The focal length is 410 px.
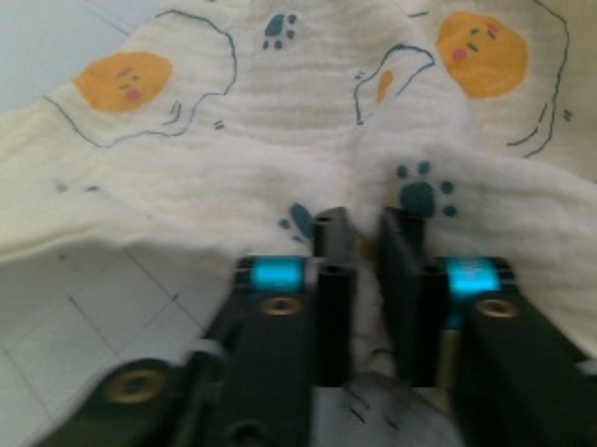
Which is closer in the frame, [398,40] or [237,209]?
[237,209]

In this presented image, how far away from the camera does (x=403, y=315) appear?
0.253ft

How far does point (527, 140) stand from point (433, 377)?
0.263ft

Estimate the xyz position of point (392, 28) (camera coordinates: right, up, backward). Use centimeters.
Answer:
(3.4, 7.0, -14.4)

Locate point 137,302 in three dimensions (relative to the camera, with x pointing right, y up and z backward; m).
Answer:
(-0.037, -0.018, -0.095)

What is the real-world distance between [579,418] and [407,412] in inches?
1.63

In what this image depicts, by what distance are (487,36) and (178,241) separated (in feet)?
0.41

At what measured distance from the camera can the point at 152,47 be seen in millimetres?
167

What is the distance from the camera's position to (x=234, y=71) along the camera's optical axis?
0.15m

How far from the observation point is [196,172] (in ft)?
0.39

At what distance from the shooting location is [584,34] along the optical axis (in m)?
0.12

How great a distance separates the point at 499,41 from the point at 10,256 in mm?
161

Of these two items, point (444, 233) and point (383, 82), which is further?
point (383, 82)

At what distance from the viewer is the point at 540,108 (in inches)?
4.78

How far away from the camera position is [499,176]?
0.299 feet

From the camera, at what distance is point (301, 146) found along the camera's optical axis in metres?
0.12

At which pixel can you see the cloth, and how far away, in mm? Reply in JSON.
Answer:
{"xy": [303, 112], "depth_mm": 133}

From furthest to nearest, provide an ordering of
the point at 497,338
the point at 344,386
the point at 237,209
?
the point at 237,209 > the point at 344,386 > the point at 497,338
